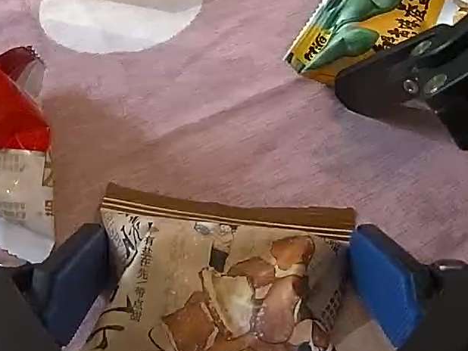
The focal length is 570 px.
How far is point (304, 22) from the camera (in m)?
0.23
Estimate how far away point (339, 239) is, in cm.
14.4
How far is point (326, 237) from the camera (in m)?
0.14
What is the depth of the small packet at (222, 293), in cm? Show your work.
Actual span ≈ 5.9 cm
Edges: (111, 294), (341, 292)
Span in the image = √((341 - 111)² + (294 - 292)²) = 230 px
Distance = focal length · actual span / span in the image = 570 · 5.9 / 230 = 14.6 cm
